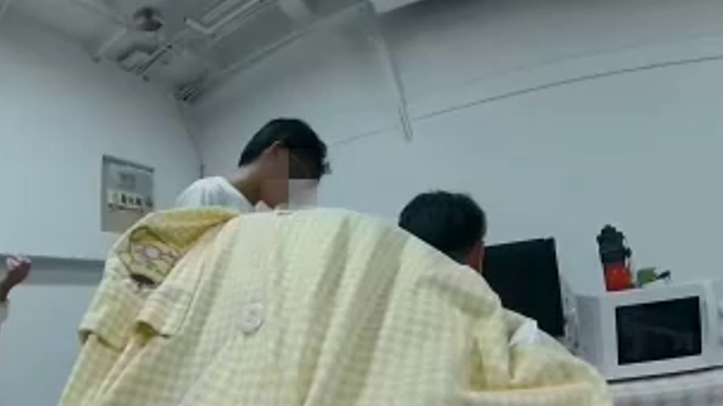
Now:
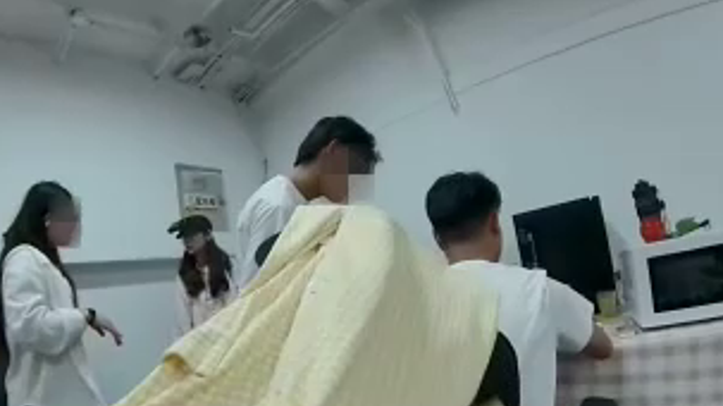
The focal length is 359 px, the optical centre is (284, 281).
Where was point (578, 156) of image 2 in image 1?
[529, 197]
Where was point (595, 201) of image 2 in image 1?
[550, 243]
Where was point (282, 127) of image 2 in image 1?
[225, 132]
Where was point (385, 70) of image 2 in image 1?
[341, 87]
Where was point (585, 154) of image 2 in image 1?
[546, 191]
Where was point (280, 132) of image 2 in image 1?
[221, 136]
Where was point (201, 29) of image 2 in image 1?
[154, 13]
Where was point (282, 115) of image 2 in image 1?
[226, 119]
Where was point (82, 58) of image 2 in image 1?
[20, 24]
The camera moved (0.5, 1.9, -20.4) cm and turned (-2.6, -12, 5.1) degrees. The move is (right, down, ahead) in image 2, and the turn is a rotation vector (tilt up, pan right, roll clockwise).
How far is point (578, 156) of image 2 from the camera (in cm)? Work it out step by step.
Match in image 1: (529, 197)
Lens distortion: too large to triangulate
Depth ≈ 161.0 cm
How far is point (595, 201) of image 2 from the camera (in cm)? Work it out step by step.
Match in image 1: (550, 243)
Lens distortion: too large to triangulate
Depth ≈ 121.2 cm
